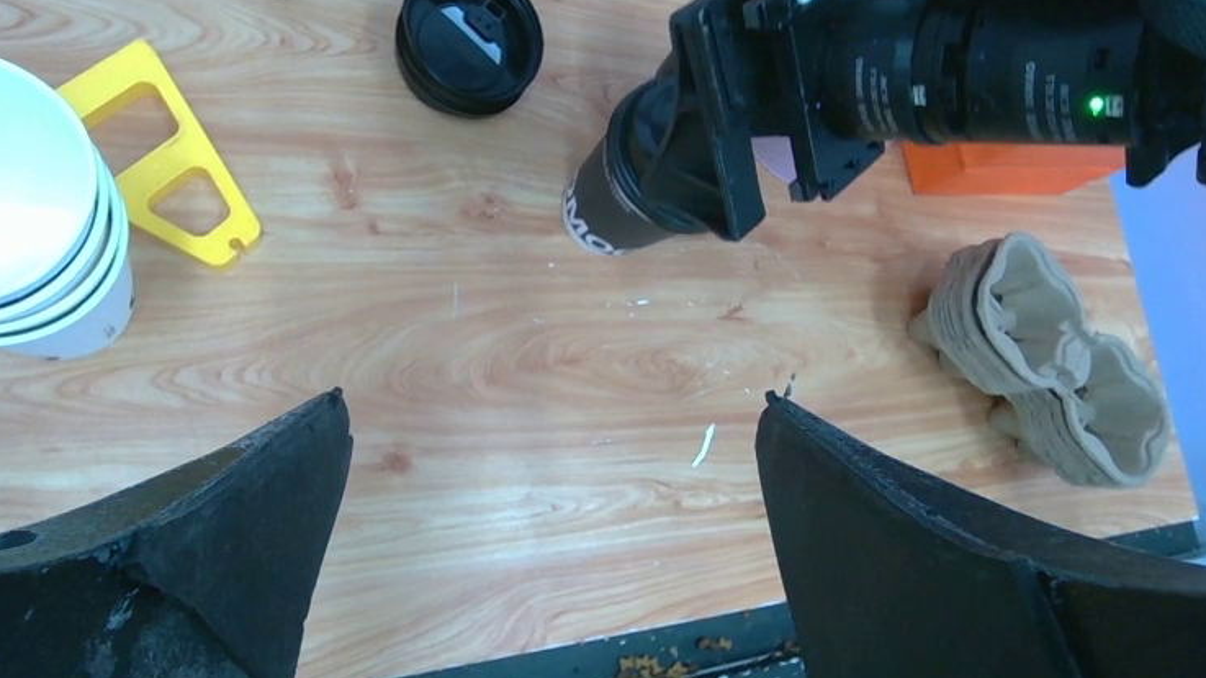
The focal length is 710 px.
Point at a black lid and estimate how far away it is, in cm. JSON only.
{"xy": [467, 18], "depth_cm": 44.9}
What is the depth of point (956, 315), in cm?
51.7
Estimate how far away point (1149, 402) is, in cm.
55.7
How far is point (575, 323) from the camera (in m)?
0.470
